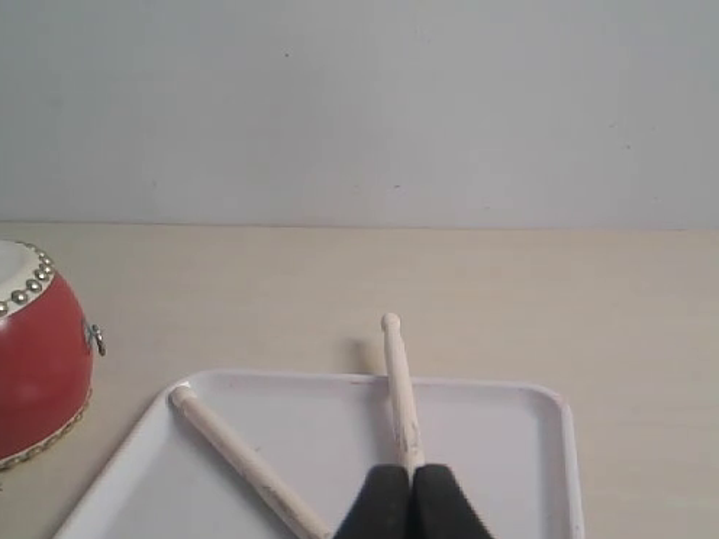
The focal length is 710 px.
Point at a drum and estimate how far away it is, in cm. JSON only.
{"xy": [21, 339], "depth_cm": 36.9}
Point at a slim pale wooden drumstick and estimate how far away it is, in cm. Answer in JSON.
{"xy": [281, 499], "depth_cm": 38.2}
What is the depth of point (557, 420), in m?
0.43
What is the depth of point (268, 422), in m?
0.44
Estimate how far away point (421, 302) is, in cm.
56.0
